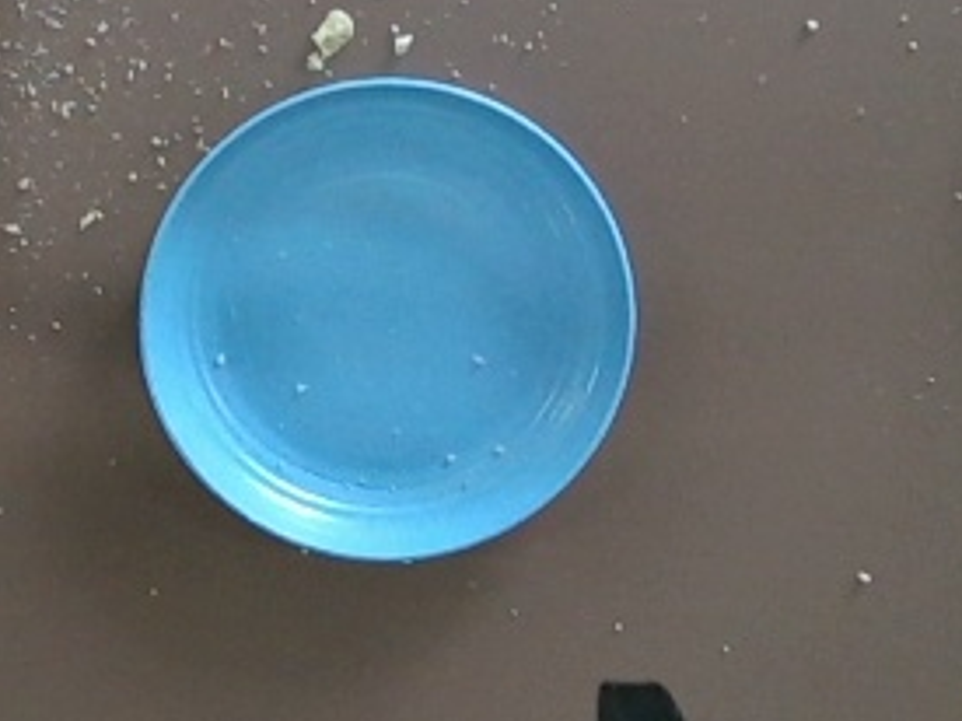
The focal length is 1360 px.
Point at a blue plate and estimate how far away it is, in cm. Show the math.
Position in the image: (390, 281)
Edges: (215, 491), (558, 147)
Apparent size = √((558 - 215)² + (491 - 147)²) = 486 px
Real size ≈ 19.6 cm
Depth = focal length × real size / apparent size = 1360 × 19.6 / 486 = 54.8 cm
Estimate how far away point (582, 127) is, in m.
0.552
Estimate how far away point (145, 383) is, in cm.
57.2
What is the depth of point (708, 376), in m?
0.567
